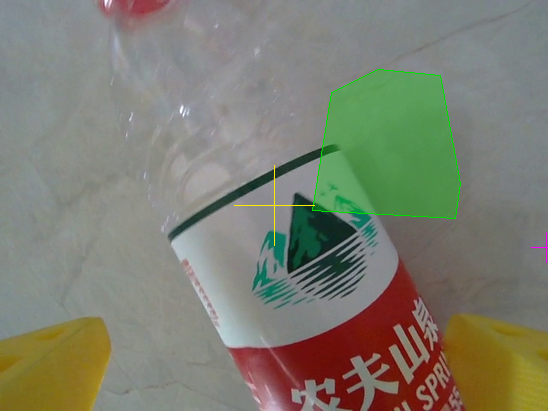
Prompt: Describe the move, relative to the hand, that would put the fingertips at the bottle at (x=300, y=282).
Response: Right: 0.007 metres, up: 0.012 metres, forward: 0.006 metres.

